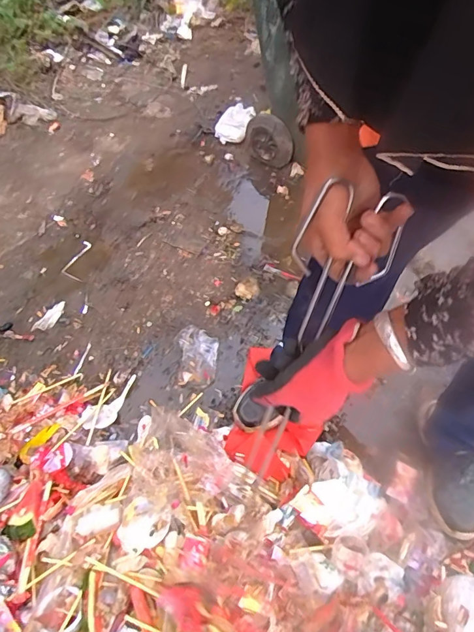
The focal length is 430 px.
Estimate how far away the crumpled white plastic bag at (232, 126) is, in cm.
168.1
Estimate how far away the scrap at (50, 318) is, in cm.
123.7
